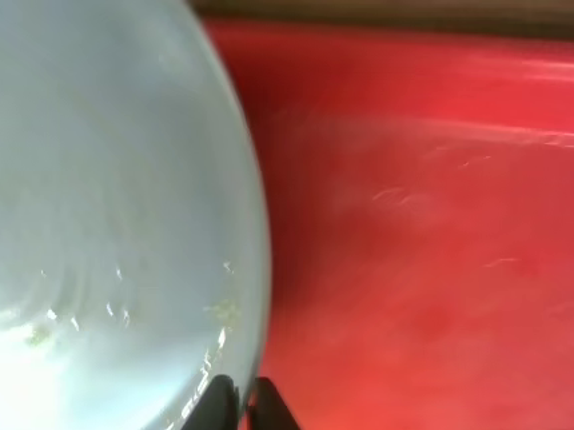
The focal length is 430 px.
If the plate at pixel <18, 229> were picked up and set down at the tray at pixel <458, 241>, which way would it have moved across the image: left or right? -> right
In which vertical direction, as seen in the image, should the gripper move to get closer to the tray at pixel <458, 241>? -> up
In the camera frame, which vertical direction should the end effector take to avoid the plate at pixel <18, 229>: down or up? -> down
